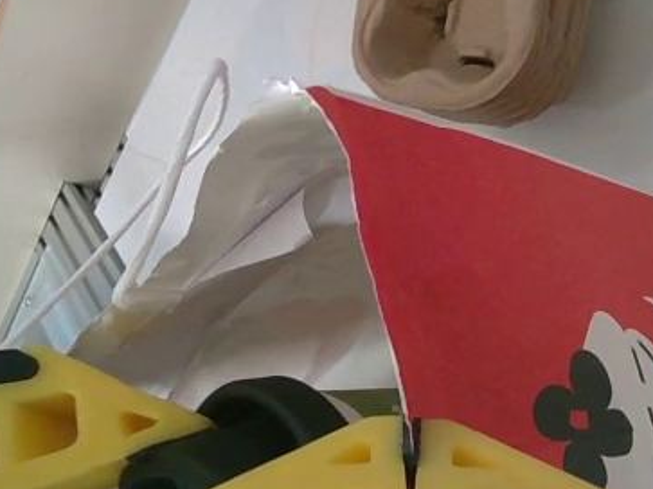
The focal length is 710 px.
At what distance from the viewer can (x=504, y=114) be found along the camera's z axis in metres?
0.327

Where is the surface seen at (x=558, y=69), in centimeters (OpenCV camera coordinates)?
(10.9, -8.2, 31.9)

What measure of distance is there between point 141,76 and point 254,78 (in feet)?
0.798

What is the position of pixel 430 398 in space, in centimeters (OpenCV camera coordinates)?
(1.4, 2.1, 9.7)

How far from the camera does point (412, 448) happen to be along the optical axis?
0.082m

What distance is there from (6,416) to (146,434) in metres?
0.024

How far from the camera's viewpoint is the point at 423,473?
76mm

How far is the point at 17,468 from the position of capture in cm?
13.0

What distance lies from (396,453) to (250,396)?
59 millimetres

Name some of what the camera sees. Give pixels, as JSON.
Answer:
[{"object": "paper bag", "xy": [641, 346]}]

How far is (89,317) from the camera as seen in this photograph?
718 millimetres

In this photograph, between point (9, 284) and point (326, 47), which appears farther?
point (9, 284)

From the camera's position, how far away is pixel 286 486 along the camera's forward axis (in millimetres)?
75

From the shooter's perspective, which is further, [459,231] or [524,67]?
[524,67]

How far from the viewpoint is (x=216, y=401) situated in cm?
14.3

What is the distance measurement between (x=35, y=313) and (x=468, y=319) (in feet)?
2.503

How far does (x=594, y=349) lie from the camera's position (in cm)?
12.4

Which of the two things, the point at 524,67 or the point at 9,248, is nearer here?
the point at 524,67
